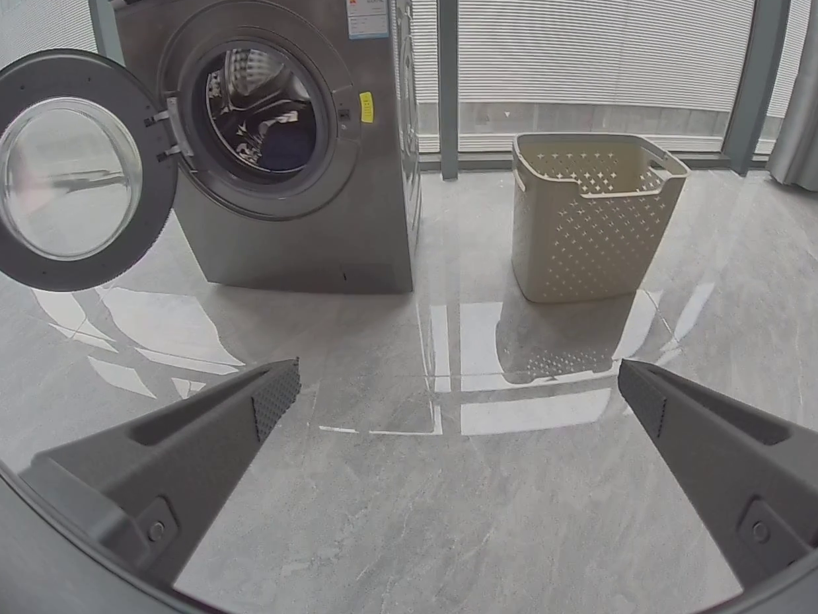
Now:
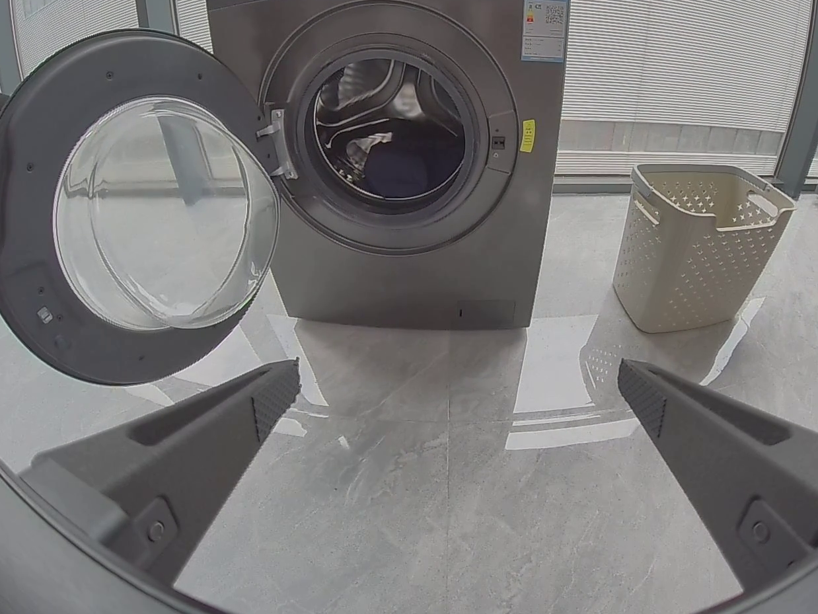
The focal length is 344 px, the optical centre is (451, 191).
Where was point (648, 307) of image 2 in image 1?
[530, 276]
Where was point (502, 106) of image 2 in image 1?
[341, 82]
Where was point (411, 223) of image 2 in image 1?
[286, 192]
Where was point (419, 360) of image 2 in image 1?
[309, 319]
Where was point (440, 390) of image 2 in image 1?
[321, 346]
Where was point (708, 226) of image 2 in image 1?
[570, 192]
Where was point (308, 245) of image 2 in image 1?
[210, 214]
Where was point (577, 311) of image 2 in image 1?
[468, 279]
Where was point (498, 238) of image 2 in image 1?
[361, 204]
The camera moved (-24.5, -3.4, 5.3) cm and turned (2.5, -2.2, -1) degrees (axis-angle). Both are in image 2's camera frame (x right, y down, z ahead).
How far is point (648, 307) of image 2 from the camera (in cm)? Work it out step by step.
Same point in image 1: (530, 276)
Lens distortion: too large to triangulate
Depth by eye ≈ 70.7 cm
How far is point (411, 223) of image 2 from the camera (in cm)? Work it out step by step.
Same point in image 1: (286, 192)
Lens distortion: too large to triangulate
Depth by eye ≈ 63.9 cm
